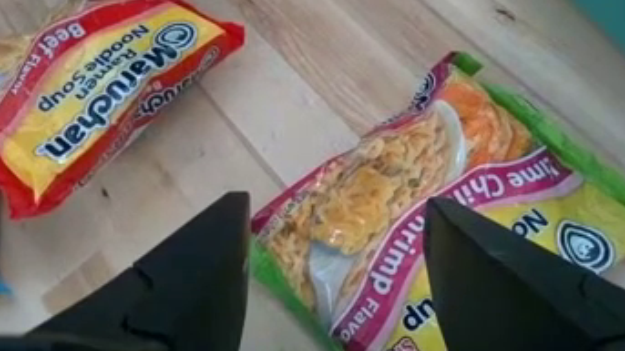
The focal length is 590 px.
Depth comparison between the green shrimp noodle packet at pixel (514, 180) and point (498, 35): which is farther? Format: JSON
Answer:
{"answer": "point (498, 35)"}
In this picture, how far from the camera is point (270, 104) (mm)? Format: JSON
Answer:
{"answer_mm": 317}
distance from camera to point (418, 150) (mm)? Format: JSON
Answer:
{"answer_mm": 253}
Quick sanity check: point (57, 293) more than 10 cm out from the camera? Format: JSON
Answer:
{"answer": true}
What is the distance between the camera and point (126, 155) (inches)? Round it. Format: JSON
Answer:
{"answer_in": 13}
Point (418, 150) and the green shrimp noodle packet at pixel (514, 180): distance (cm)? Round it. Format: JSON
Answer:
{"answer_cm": 4}
